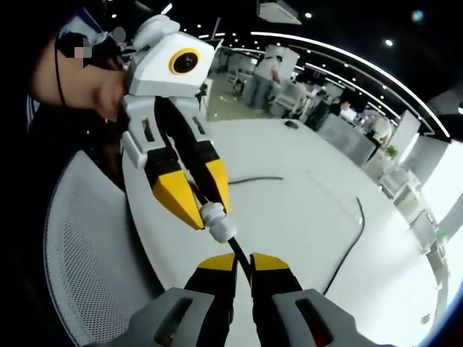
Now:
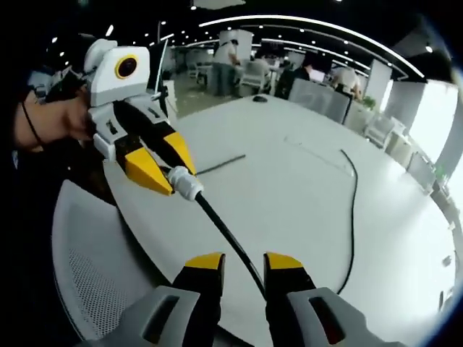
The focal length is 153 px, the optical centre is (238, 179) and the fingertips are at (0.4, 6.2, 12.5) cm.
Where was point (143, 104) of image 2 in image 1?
[189, 110]
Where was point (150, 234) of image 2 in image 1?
[154, 239]
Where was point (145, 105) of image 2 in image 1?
[190, 113]
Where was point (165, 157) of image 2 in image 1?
[200, 184]
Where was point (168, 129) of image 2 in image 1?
[211, 153]
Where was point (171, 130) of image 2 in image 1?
[215, 155]
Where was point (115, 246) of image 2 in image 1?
[115, 238]
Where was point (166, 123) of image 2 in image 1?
[210, 144]
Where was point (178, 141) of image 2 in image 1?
[219, 171]
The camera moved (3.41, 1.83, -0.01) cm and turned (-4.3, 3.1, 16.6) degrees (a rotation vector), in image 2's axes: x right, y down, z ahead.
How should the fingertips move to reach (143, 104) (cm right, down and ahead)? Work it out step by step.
Same point in image 1: (189, 110)
Lens distortion: too large to triangulate
Depth ≈ 13.5 cm
Right of the camera ≈ -10.9 cm
Down from the camera ≈ -8.6 cm
Offset = (right, down, depth) − fingertips = (-10.9, -8.6, 13.5) − (0.4, 6.2, 12.5) = (-11.3, -14.8, 1.0) cm
Between the fingers? no
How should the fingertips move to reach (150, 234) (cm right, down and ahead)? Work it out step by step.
Same point in image 1: (154, 239)
Lens distortion: too large to triangulate
Depth ≈ 25.8 cm
Right of the camera ≈ -17.9 cm
Down from the camera ≈ 11.1 cm
Offset = (right, down, depth) − fingertips = (-17.9, 11.1, 25.8) − (0.4, 6.2, 12.5) = (-18.3, 4.9, 13.3) cm
Between the fingers? no
